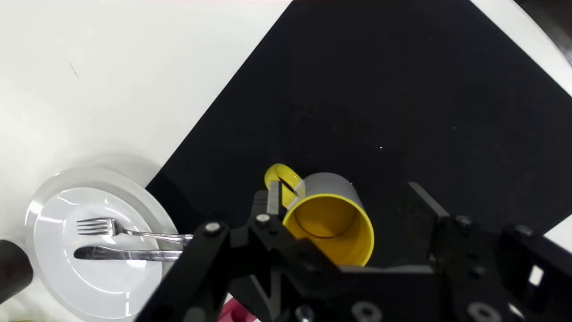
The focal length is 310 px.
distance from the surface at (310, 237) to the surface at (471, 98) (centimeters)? 22.8 centimetres
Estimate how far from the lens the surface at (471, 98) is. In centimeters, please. 31.4 centimetres
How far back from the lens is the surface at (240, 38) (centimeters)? 34.0 centimetres
